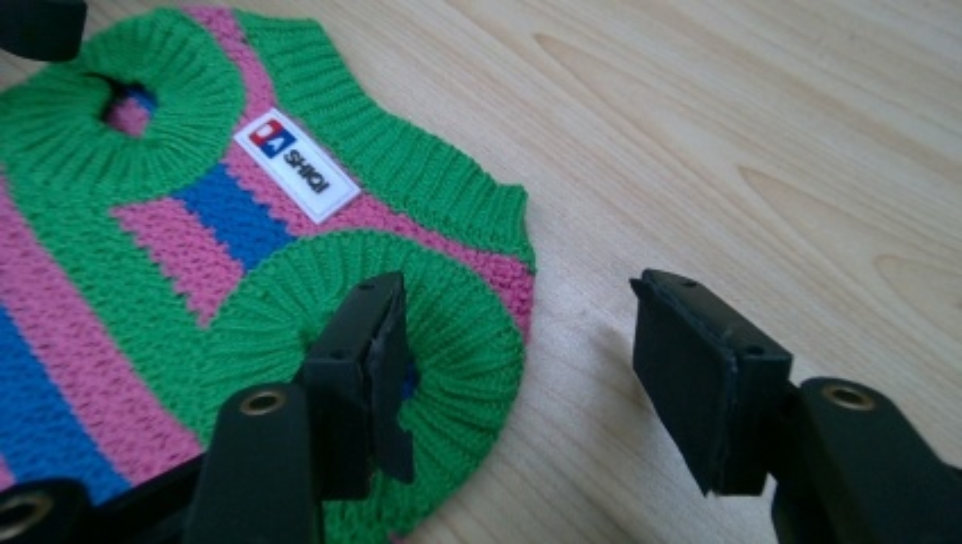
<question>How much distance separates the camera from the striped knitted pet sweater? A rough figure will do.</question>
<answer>The camera sees the striped knitted pet sweater at a depth of 13 centimeters.</answer>
